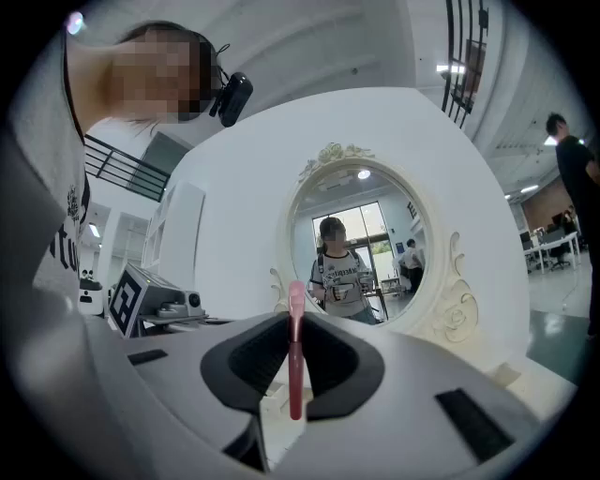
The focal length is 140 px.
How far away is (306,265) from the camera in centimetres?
48.7

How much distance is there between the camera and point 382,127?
464 mm

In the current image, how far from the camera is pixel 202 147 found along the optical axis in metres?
1.700

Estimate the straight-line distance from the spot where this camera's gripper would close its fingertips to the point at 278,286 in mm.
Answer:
397

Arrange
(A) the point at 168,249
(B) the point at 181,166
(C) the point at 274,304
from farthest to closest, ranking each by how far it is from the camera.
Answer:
(B) the point at 181,166, (A) the point at 168,249, (C) the point at 274,304

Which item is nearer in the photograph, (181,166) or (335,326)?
(335,326)

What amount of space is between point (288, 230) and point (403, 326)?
1.522 feet

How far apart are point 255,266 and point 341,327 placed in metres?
0.576

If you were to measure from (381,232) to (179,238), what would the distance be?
1.176 meters

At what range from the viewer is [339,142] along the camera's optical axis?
49.0 centimetres

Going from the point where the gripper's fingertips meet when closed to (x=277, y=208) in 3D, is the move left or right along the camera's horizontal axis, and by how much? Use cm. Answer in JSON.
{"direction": "left", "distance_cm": 9.9}

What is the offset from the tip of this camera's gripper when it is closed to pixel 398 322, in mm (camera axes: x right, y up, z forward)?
(264, -166, 186)

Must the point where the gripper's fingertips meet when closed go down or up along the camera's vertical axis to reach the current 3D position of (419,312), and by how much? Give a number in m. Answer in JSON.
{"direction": "down", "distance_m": 0.130}

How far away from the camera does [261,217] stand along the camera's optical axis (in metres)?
0.663

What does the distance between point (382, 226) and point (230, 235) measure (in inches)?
28.79

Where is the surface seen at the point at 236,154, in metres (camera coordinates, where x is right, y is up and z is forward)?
(-0.521, 0.695, 1.003)

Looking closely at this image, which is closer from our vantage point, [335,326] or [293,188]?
[335,326]

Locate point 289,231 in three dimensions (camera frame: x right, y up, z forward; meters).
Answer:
(-0.041, 0.029, 0.519)

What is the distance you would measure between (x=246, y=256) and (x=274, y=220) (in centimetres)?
21.9

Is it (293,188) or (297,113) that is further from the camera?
(297,113)

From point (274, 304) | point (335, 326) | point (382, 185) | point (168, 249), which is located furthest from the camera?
point (168, 249)

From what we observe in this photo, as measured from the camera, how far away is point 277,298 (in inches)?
18.78

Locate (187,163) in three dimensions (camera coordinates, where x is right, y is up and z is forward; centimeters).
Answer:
(-193.7, 130.1, 189.2)

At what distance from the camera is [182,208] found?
871 mm

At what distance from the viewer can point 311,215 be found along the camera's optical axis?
53.2 cm

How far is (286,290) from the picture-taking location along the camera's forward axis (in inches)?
17.91

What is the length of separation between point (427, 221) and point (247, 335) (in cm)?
48.6
